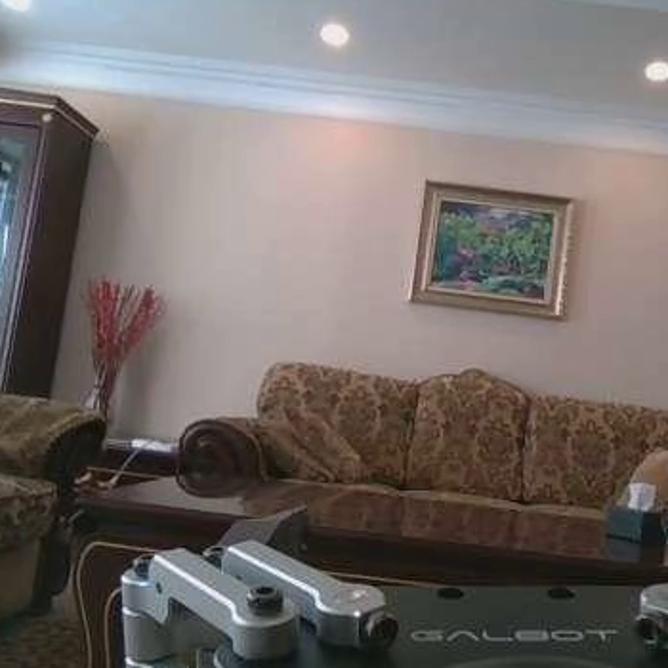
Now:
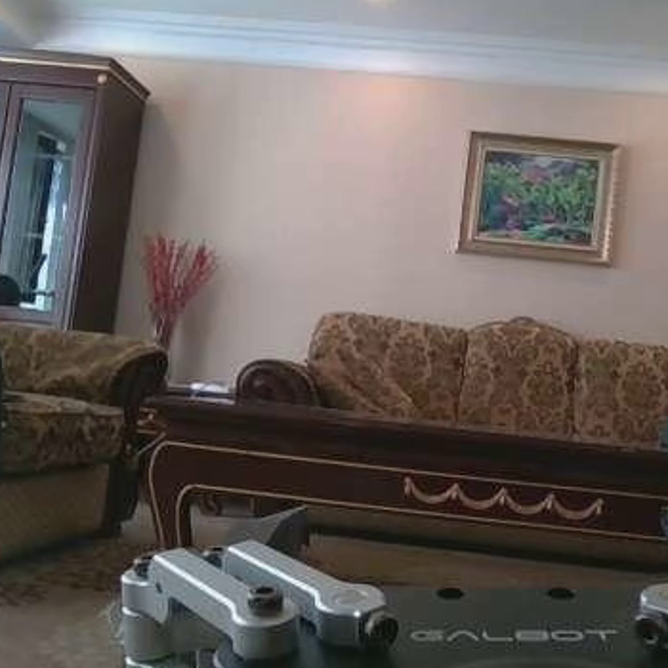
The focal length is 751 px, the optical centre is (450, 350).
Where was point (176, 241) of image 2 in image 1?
[121, 285]
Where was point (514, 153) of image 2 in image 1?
[469, 204]
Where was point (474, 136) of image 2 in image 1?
[429, 185]
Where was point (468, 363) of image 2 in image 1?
[418, 418]
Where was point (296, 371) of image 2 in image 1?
[242, 432]
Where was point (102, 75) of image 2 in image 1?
[47, 113]
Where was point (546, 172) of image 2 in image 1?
[501, 224]
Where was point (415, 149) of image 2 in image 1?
[370, 197]
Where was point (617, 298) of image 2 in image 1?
[569, 352]
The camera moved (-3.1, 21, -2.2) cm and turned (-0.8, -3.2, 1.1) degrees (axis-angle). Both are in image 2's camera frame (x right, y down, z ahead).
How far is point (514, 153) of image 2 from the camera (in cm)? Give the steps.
Match in image 1: (469, 204)
Lens distortion: small
With the camera's turn undone = (469, 204) rotated by (0.8, 3.2, -1.1) degrees = (508, 192)
Parallax in y = 192 - 153 = 39 px
Pixels from centre = 192 - 350 = -158 px
Depth = (focal length * move down - pixels from centre * move ahead) / parallax = (751 * 21 - (-158) * (-2.2)) / 39 = (15771 - 347.6) / 39 = 15423.4 / 39 = 395.5 cm
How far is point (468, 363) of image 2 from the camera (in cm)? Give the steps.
Match in image 1: (418, 418)
Lens distortion: small
With the camera's turn undone = (418, 418) rotated by (0.8, 3.2, -1.1) degrees = (461, 408)
Parallax in y = 408 - 363 = 45 px
Pixels from centre = 408 - 350 = 58 px
Depth = (focal length * move down - pixels from centre * move ahead) / parallax = (751 * 21 - 58 * (-2.2)) / 45 = (15771 - (-127.6)) / 45 = 15898.6 / 45 = 353.3 cm
